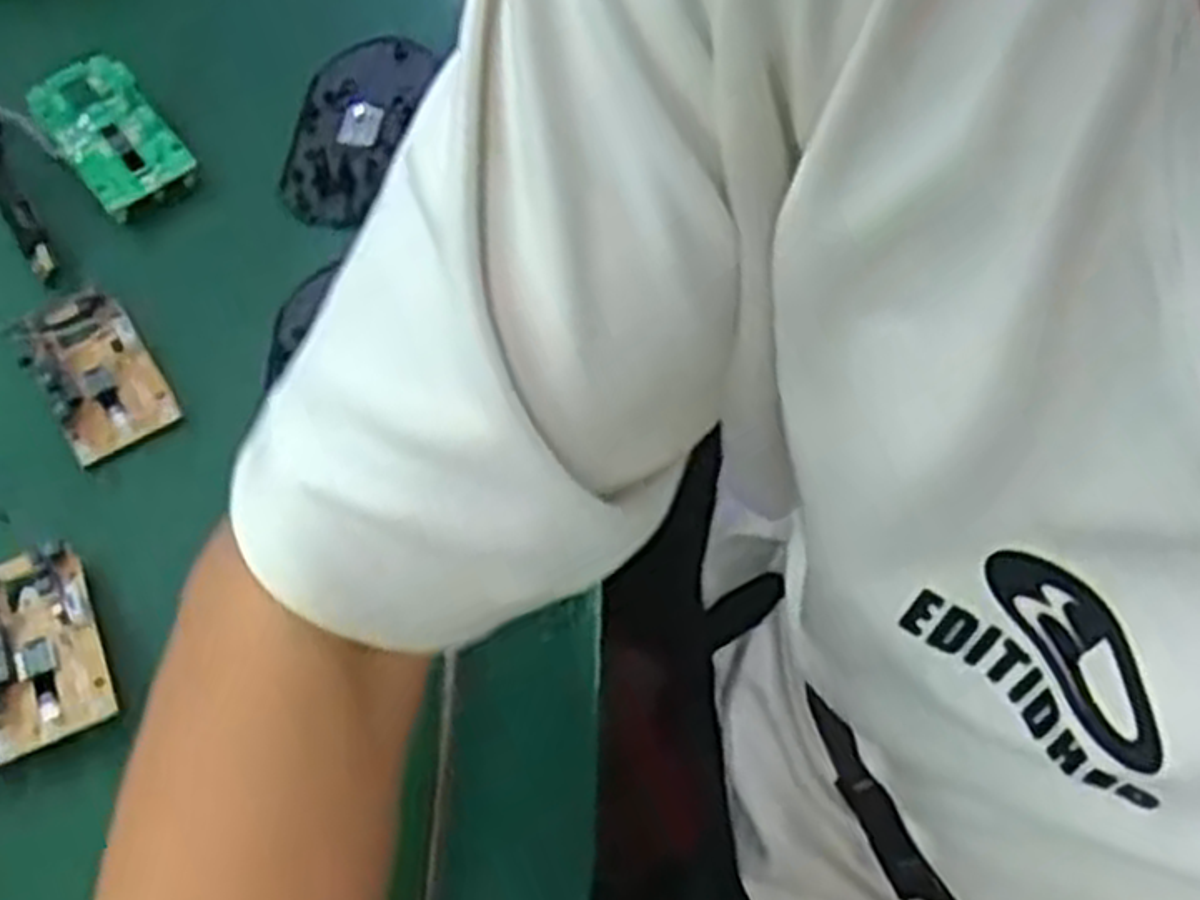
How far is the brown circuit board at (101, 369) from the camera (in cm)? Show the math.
Opposite edges: (61, 299), (137, 447)
True size ~ 6.8 cm
Size in pixels = sqrt((137 - 61)**2 + (447 - 299)**2) = 166 px
Focal length ~ 1290 px
Depth = focal length * true size / size in pixels = 1290 * 6.8 / 166 = 52.8 cm
